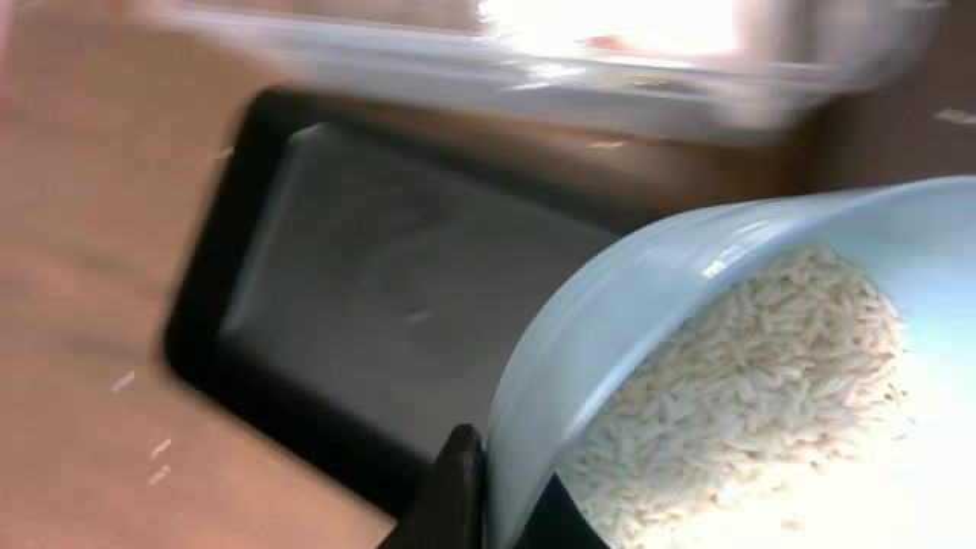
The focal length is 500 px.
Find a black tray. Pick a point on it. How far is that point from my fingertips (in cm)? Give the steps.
Where the fingertips would meet: pixel (487, 450), depth ~ 9.5 cm
Black tray: pixel (388, 252), depth ~ 29.6 cm
Forward = object depth - fingertip depth = 29.6 - 9.5 = 20.1 cm
Right of the fingertips ~ -6.1 cm
Down from the fingertips ~ -4.7 cm
Straight-line distance = sqrt(forward**2 + right**2 + down**2) = sqrt(20.1**2 + (-6.1)**2 + (-4.7)**2) = 21.5 cm
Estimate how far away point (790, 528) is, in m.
0.108
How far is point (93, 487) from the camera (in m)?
0.358
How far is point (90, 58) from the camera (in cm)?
39.0
